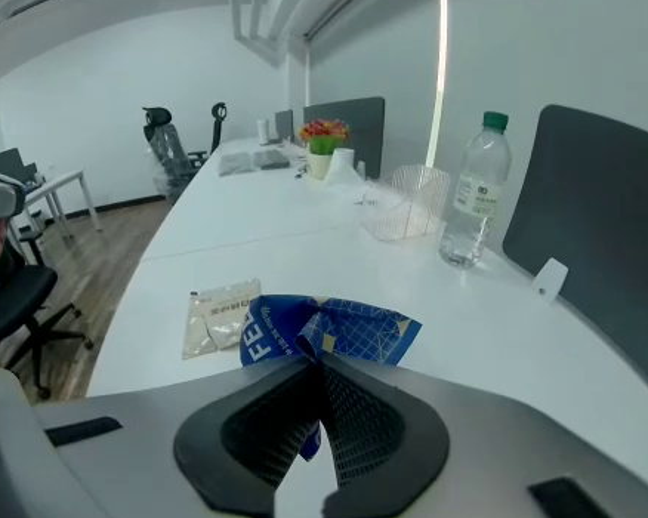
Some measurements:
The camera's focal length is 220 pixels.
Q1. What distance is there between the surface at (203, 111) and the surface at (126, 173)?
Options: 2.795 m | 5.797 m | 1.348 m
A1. 1.348 m

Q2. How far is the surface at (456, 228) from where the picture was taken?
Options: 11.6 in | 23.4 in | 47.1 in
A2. 11.6 in

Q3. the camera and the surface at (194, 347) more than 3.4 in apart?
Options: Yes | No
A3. Yes

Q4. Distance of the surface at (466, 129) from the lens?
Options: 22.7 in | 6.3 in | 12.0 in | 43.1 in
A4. 22.7 in

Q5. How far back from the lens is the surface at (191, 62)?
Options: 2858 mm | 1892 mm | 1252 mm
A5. 1892 mm

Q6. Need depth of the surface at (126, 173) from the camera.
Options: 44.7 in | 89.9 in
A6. 89.9 in

